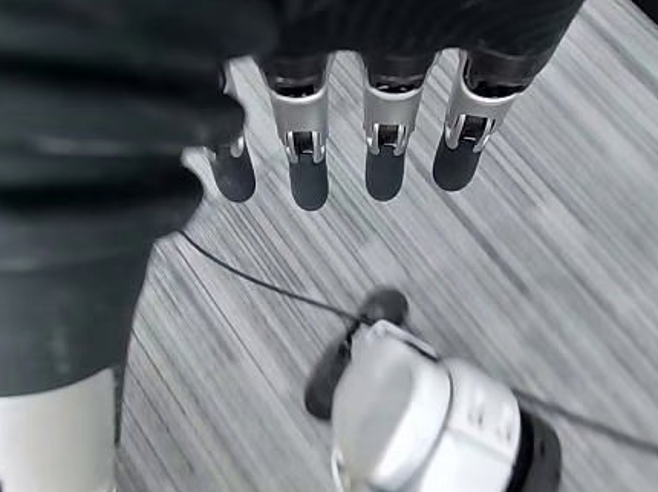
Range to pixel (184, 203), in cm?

6.8 cm.

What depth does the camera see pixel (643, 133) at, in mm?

642 mm.

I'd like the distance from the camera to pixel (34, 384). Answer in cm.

6.4 cm.

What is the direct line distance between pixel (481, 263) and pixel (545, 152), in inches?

6.5 in.

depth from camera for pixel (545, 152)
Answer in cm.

65.1 cm.

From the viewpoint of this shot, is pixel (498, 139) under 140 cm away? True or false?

True.

